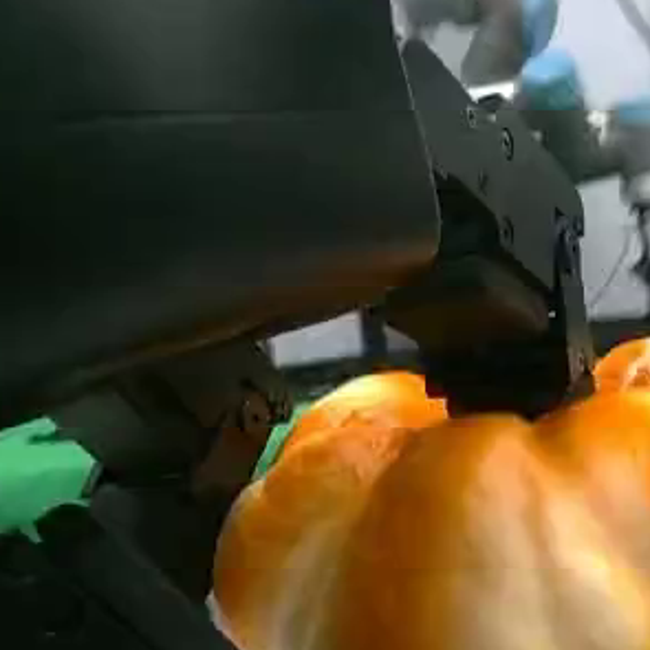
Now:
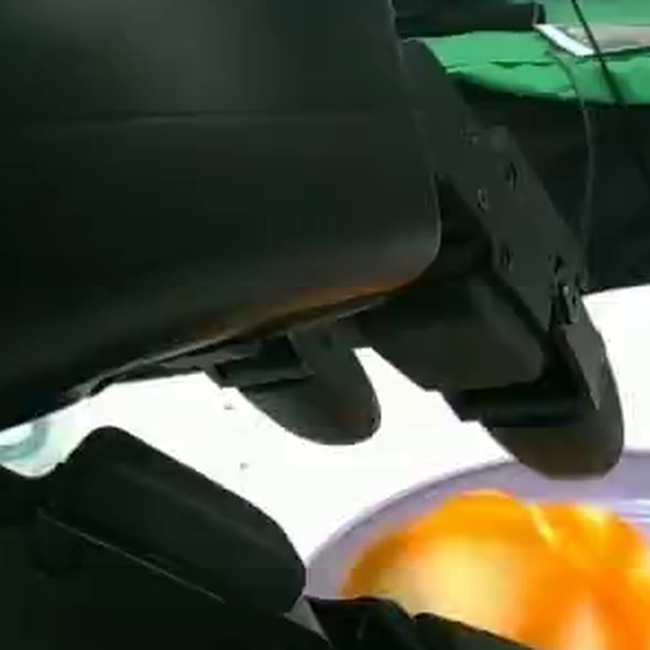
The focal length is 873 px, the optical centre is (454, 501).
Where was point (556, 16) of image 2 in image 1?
out of view
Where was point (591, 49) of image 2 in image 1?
out of view
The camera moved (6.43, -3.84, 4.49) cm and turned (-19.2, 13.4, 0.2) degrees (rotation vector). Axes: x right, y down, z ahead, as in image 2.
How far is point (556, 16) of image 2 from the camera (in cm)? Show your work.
Match in image 1: out of view, so can't triangulate
Estimated depth ≈ 96.4 cm
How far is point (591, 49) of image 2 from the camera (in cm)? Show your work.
Match in image 1: out of view, so can't triangulate
Estimated depth ≈ 78.6 cm
